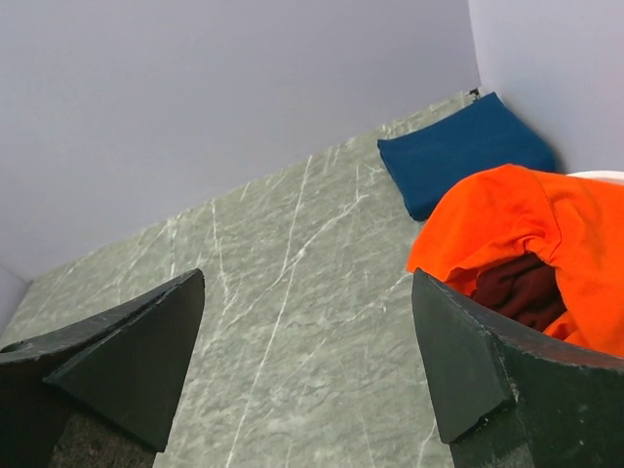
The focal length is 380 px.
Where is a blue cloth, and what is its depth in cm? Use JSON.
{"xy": [482, 136], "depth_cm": 59.2}
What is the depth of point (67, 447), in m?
0.073
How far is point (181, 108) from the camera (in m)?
0.728
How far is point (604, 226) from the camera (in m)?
0.293
